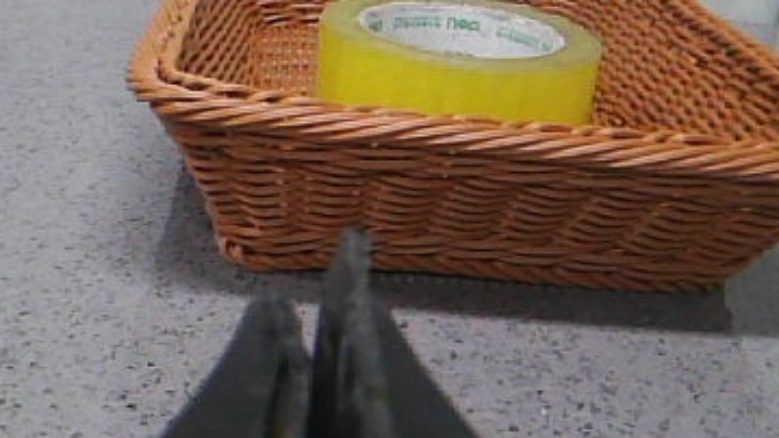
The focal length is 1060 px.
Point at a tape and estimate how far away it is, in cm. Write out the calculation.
Pixel: (415, 50)
Endpoints: (320, 40), (598, 70)
Size in pixels = √((598 − 320)² + (70 − 40)²) = 280 px
True size ≈ 10.5 cm
Depth = focal length × true size / size in pixels = 1060 × 10.5 / 280 = 39.8 cm
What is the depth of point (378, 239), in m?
0.34
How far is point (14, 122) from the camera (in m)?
0.46
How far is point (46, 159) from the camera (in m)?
0.43
